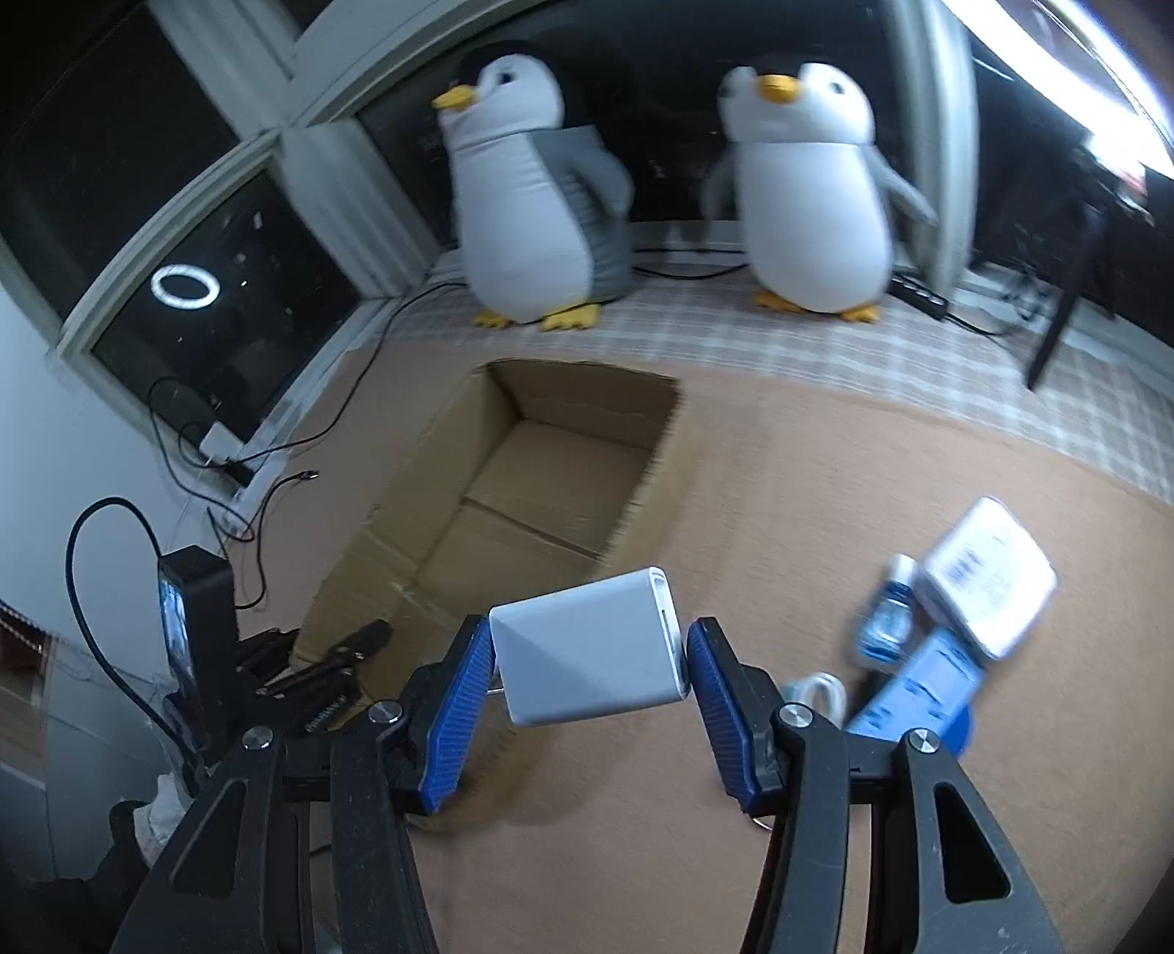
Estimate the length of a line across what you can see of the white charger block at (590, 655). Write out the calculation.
True size ~ 3.4 cm
Edges: (575, 587), (604, 715)
Size in the image = sqrt((604 - 575)**2 + (715 - 587)**2) = 131 px
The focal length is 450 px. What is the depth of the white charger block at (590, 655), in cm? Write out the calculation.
Depth = focal length * true size / size in the image = 450 * 3.4 / 131 = 11.7 cm
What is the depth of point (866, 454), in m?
0.242
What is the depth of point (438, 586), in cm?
30.2
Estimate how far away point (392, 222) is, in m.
0.533
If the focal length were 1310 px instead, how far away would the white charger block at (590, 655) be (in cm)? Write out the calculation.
Depth = focal length * true size / size in the image = 1310 * 3.4 / 131 = 34.0 cm
